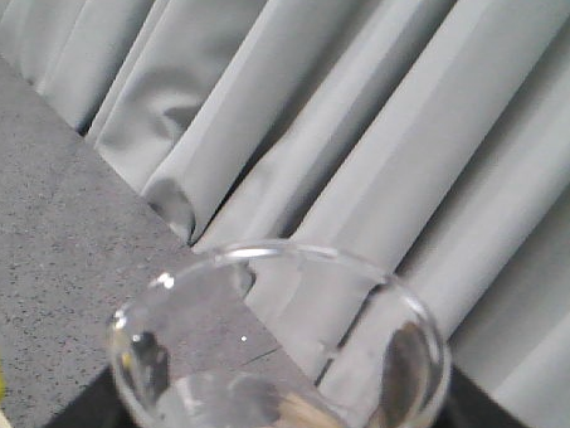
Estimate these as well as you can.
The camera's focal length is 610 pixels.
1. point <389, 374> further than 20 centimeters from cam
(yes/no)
no
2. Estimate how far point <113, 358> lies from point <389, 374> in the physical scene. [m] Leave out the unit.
0.047
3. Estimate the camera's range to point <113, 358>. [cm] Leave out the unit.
9.8
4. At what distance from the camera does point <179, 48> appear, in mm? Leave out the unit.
686
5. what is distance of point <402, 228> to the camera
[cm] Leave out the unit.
57.1
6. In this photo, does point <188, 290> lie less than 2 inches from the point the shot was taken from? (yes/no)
no
